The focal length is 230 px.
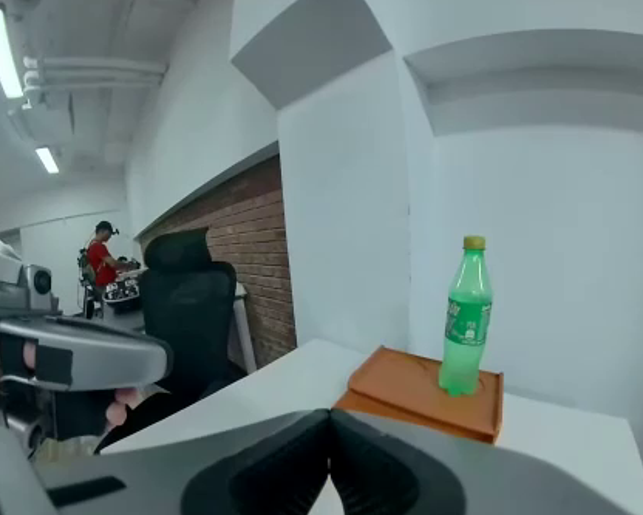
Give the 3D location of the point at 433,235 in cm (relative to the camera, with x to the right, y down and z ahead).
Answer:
(28.3, -6.1, 56.3)

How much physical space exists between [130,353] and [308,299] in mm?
608

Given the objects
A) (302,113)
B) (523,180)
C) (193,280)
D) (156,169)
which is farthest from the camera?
(156,169)

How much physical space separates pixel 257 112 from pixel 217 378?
1.051m

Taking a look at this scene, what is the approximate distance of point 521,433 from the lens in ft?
0.772

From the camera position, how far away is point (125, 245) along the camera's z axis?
3646 mm

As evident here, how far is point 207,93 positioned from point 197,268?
99.8cm

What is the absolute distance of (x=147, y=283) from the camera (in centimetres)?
87.9

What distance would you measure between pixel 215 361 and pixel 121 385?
829 mm

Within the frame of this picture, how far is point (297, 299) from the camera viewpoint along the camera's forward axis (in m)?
0.736

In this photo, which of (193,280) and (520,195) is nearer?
(520,195)

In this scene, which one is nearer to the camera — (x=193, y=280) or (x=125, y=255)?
(x=193, y=280)

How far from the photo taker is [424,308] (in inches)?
21.13

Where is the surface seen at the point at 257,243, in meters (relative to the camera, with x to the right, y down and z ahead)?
(-0.330, -0.076, 1.194)

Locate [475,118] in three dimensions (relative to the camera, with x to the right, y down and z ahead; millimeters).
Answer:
(374, -361, 490)

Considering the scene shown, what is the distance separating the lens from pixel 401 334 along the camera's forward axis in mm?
494

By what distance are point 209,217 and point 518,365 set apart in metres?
1.780

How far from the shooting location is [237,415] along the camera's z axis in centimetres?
36.5

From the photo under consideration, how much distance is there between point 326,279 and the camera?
637mm

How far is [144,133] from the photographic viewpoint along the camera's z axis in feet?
7.402

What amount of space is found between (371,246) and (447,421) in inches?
14.95

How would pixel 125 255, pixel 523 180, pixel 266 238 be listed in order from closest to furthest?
pixel 523 180 < pixel 266 238 < pixel 125 255

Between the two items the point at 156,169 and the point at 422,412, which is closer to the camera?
the point at 422,412
